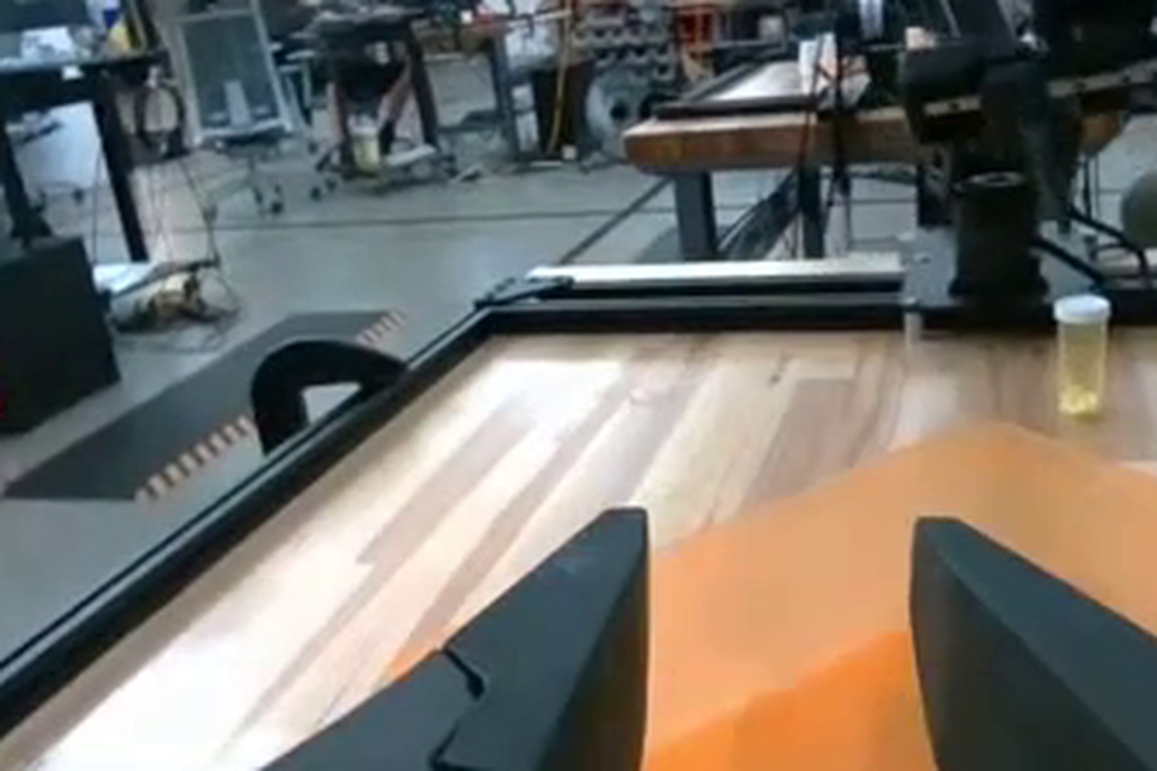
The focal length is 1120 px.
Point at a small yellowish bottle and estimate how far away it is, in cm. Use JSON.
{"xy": [1079, 314], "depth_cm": 61.1}
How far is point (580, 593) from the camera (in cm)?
8.5
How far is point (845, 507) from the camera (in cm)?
42.3
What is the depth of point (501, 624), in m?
0.08
